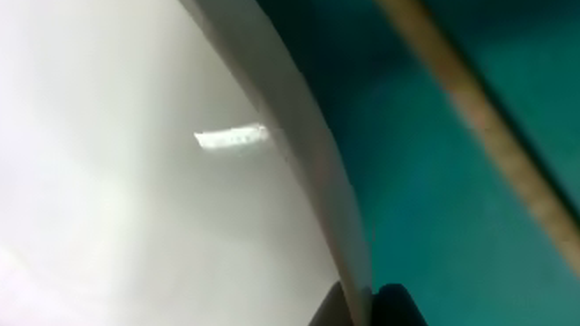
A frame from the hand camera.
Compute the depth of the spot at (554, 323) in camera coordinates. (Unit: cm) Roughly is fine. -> Approximately 15cm.
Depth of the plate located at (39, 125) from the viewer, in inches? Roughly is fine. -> Approximately 6in.
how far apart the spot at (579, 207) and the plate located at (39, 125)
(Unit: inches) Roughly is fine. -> Approximately 5in.
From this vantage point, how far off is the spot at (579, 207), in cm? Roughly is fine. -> Approximately 13cm.
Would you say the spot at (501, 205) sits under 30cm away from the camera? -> Yes.
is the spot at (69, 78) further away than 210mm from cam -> No.
